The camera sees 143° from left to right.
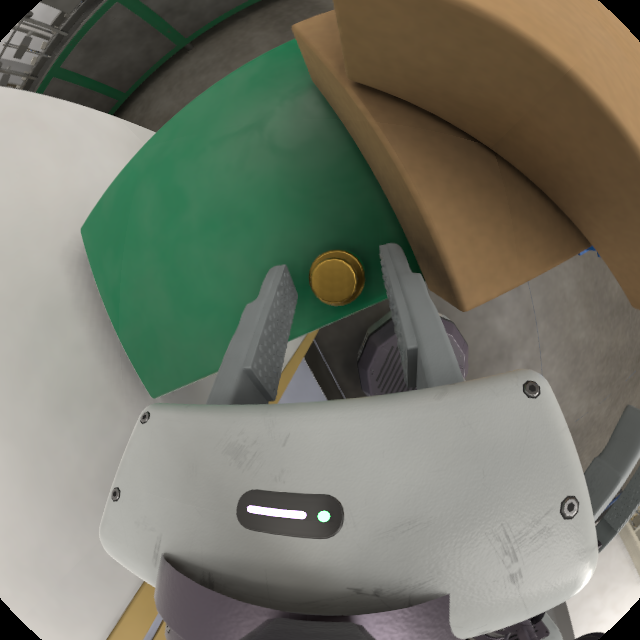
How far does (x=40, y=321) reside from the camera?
150 mm

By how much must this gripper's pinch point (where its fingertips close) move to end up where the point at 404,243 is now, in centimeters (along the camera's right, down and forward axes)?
(4.3, -1.5, 0.4)

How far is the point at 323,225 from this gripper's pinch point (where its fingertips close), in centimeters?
2.9

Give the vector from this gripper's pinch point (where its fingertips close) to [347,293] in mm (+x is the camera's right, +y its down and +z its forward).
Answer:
(4, 20, -23)

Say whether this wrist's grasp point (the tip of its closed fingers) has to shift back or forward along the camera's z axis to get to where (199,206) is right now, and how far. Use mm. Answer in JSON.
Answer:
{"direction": "forward", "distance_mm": 19}

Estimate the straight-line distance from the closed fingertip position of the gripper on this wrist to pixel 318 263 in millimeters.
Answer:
26

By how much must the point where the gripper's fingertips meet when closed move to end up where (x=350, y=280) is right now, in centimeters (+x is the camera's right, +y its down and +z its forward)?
(0.5, 1.4, -2.5)

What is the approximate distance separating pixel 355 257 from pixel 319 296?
1.11 inches

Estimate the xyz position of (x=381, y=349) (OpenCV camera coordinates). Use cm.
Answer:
(26.0, 12.5, 105.4)

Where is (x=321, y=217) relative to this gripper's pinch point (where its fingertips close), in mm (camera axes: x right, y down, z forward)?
(-8, -32, 8)

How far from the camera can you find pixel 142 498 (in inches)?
1.50

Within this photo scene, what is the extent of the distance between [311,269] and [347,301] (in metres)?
0.025

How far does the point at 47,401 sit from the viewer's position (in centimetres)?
13.4

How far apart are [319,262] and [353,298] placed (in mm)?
28

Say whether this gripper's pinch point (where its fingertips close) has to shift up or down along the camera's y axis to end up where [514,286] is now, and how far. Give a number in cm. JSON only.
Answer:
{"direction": "down", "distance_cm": 1.8}

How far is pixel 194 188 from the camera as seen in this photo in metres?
0.158

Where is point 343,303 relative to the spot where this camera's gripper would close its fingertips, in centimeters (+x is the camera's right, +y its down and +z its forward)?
(0.3, 2.4, -0.8)

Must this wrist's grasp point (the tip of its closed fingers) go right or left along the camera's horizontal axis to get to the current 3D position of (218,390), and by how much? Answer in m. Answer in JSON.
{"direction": "left", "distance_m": 0.042}

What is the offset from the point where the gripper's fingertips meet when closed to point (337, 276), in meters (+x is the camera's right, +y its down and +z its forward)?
(-0.001, 0.012, -0.024)

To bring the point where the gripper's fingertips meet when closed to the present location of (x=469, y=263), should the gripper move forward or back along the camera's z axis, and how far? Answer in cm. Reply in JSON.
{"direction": "back", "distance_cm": 5.3}
